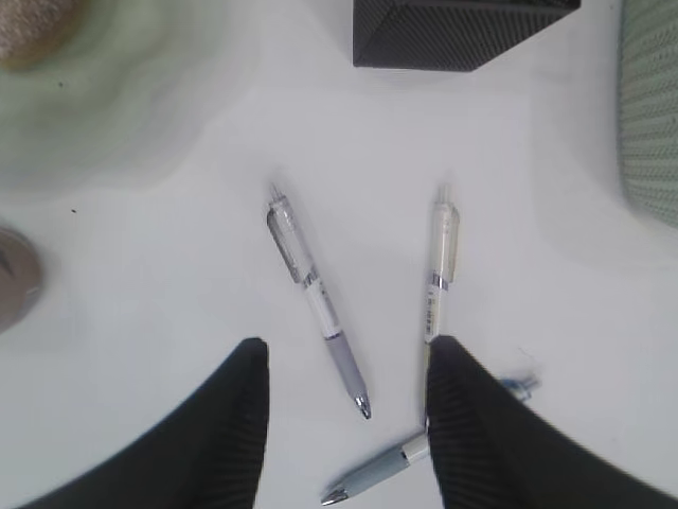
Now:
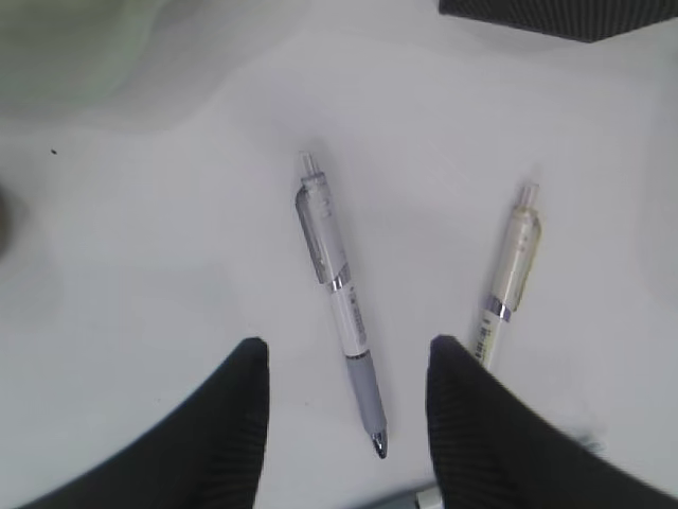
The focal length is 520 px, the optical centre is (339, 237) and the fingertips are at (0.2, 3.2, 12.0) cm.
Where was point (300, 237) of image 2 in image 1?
[274, 248]
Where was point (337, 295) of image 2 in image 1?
[310, 289]
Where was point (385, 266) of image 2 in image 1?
[345, 262]
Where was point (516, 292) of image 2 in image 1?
[449, 266]
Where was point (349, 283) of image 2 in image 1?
[318, 279]
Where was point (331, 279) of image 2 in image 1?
[303, 278]
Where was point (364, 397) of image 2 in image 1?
[345, 369]
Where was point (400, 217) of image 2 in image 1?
[351, 223]
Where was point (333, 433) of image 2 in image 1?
[324, 404]
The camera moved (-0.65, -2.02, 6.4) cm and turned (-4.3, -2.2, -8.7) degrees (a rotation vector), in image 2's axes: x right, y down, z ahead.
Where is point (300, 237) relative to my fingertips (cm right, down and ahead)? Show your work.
Match in image 1: (274, 248)
Lens distortion: small
With the camera's turn undone = (274, 248) rotated by (4.3, 2.2, 8.7) degrees = (296, 201)
Shift in y = 201 - 237 = -36 px
Pixels from centre = 201 - 237 = -36 px
Depth = (focal length × move down - pixels from centre × move ahead) / shift = (520 × (-2.02) - (-36) × 6.4) / (-36) = (-1050.4 - (-230.4)) / (-36) = -820 / (-36) = 22.8 cm
Right of the camera = (x - centre x) × depth / focal length = (300 - 339) × 22.8 / 520 = -1.7 cm
Down from the camera = (y - centre y) × depth / focal length = (237 - 237) × 22.8 / 520 = 0.0 cm
Offset = (right, down, depth) - fingertips = (-1.7, 0.0, 22.8) - (0.2, 3.2, 12.0) = (-1.9, -3.2, 10.8) cm
If I closed now, would that point be between the fingertips? no
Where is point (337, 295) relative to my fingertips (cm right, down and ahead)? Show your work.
Match in image 1: (310, 289)
Lens distortion: small
With the camera's turn undone = (310, 289) rotated by (4.3, 2.2, 8.7) degrees = (325, 246)
Shift in y = 246 - 295 = -49 px
Pixels from centre = 246 - 237 = 9 px
Depth = (focal length × move down - pixels from centre × move ahead) / shift = (520 × (-2.02) - 9 × 6.4) / (-49) = (-1050.4 - 57.6) / (-49) = -1108 / (-49) = 22.6 cm
Right of the camera = (x - centre x) × depth / focal length = (337 - 339) × 22.6 / 520 = -0.1 cm
Down from the camera = (y - centre y) × depth / focal length = (295 - 237) × 22.6 / 520 = 2.5 cm
Offset = (right, down, depth) - fingertips = (-0.1, 2.5, 22.6) - (0.2, 3.2, 12.0) = (-0.3, -0.7, 10.6) cm
If I closed now, would that point be between the fingertips? no
